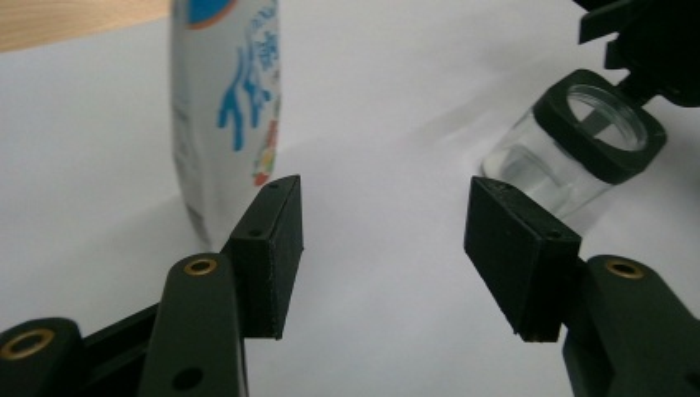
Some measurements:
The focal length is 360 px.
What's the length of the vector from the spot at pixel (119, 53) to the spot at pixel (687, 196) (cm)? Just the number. 51.6
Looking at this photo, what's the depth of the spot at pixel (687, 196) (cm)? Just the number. 34.5
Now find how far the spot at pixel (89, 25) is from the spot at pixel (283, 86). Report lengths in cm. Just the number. 17.0
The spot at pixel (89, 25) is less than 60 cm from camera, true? yes
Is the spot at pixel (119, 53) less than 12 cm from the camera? no
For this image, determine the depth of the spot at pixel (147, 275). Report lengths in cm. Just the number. 18.6
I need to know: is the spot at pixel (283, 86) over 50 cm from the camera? no
